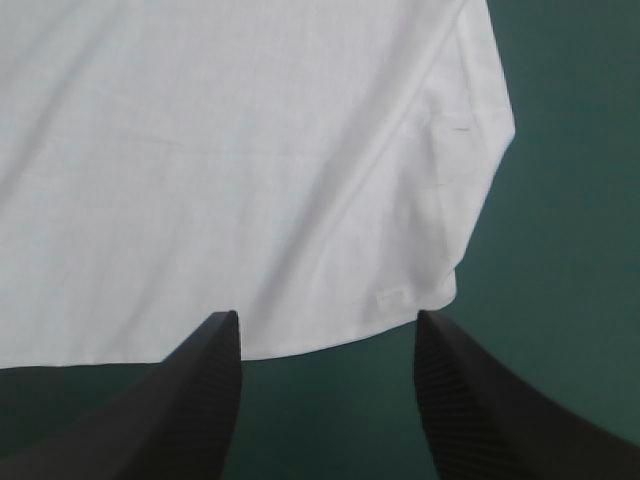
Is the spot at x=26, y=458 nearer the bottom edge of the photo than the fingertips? yes
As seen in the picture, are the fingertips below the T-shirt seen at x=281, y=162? yes
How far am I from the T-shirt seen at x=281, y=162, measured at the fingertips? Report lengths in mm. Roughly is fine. 212
